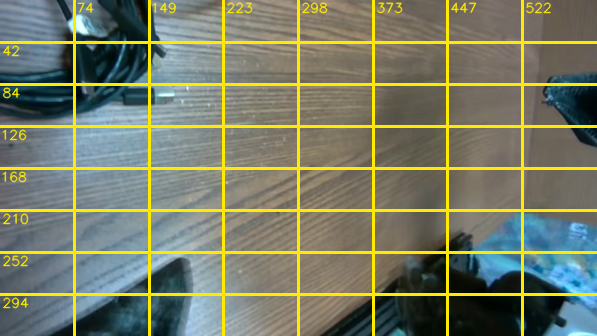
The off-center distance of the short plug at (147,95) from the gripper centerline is 0.098 meters left.
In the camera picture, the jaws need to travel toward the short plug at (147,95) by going up.
